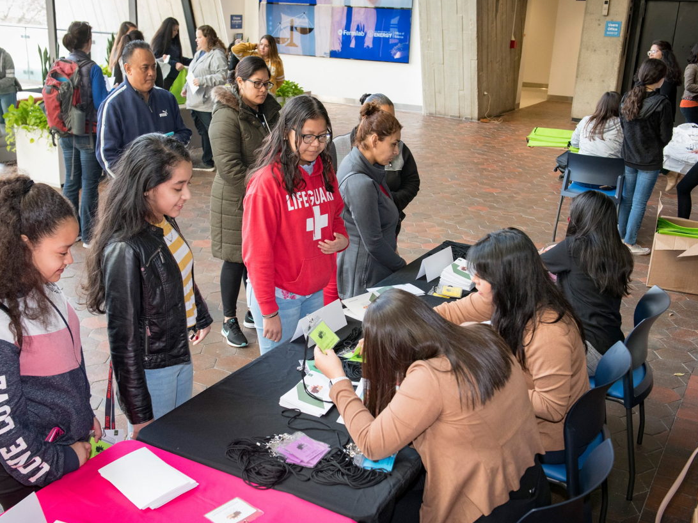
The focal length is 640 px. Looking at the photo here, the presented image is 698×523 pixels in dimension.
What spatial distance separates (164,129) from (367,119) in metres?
1.79

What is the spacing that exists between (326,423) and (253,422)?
0.24m

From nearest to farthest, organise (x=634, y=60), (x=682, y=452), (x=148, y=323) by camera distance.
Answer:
(x=148, y=323) < (x=682, y=452) < (x=634, y=60)

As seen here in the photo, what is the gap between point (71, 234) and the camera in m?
1.72

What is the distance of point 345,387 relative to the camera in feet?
6.45

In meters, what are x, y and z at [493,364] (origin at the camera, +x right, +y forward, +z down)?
(0.40, 1.81, 0.29)

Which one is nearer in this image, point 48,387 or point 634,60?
point 48,387

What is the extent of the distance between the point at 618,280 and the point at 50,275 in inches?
93.2

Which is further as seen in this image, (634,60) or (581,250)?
(634,60)

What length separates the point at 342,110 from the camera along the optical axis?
12758mm

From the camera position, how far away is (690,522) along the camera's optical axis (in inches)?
110

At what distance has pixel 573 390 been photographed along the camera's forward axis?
2.31 metres

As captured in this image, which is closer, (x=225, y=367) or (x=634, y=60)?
(x=225, y=367)

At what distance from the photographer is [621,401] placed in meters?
2.91

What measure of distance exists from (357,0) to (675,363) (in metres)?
10.9

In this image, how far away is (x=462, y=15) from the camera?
11737 millimetres

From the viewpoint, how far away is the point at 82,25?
4917mm

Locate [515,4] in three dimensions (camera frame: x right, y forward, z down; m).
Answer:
(3.51, 13.69, -5.44)

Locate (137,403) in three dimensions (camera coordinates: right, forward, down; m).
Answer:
(-0.70, 2.09, 0.47)

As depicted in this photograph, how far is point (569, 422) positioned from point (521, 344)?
0.98 feet

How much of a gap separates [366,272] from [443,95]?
9.99m

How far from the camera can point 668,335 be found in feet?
14.7

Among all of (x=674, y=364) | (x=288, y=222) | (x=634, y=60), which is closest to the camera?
(x=288, y=222)
